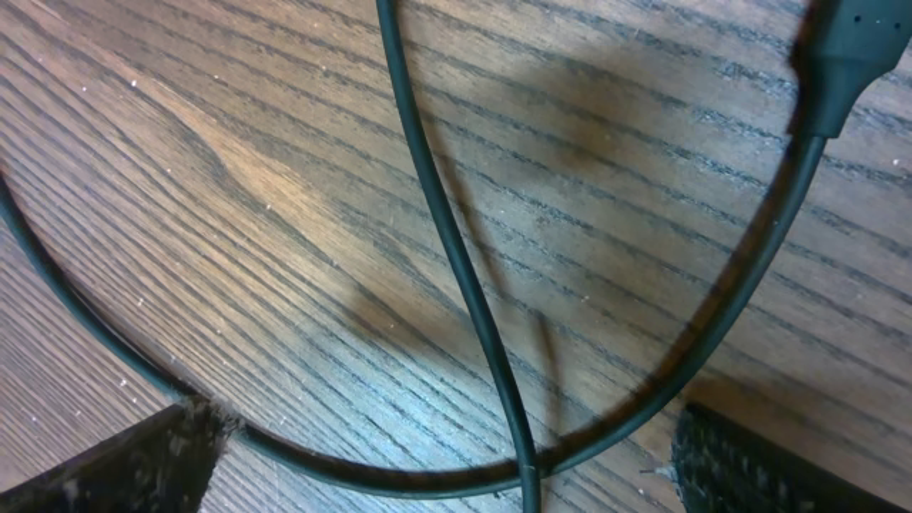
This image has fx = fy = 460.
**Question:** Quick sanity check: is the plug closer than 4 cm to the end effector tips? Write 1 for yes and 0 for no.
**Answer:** 0

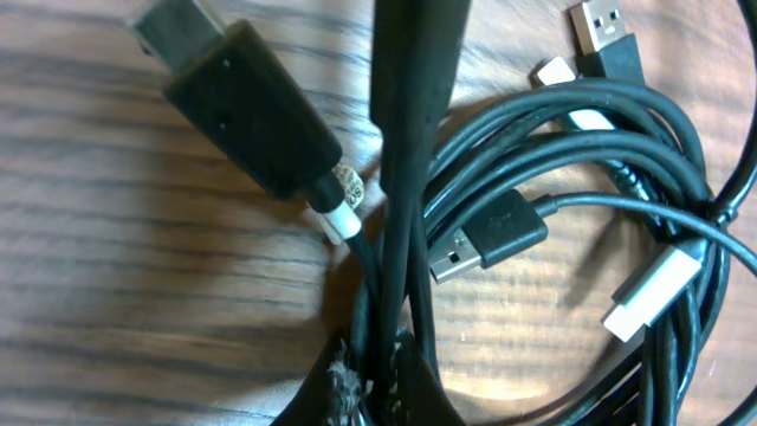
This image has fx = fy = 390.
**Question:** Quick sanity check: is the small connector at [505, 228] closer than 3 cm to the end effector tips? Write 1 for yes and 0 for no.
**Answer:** 0

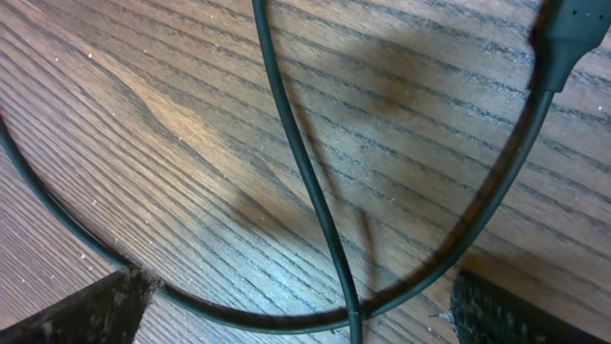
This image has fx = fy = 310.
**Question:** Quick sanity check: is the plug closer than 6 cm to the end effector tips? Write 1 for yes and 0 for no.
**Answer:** 0

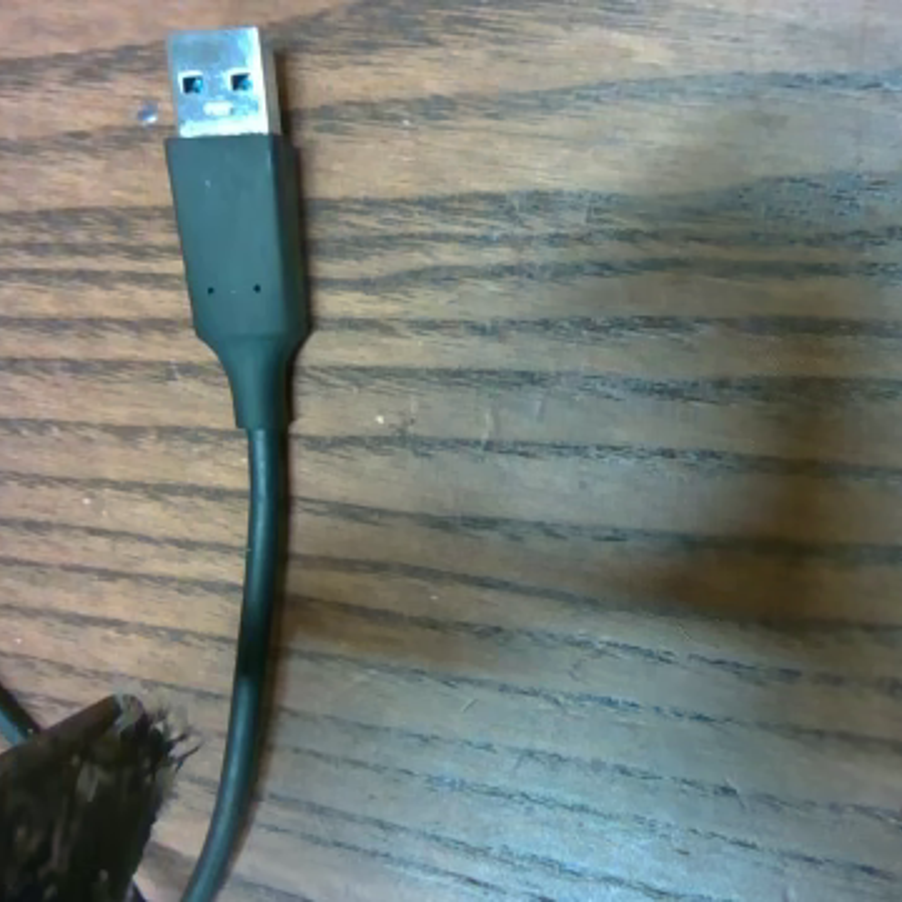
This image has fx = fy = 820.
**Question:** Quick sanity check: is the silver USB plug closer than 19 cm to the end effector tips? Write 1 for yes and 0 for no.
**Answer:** 1

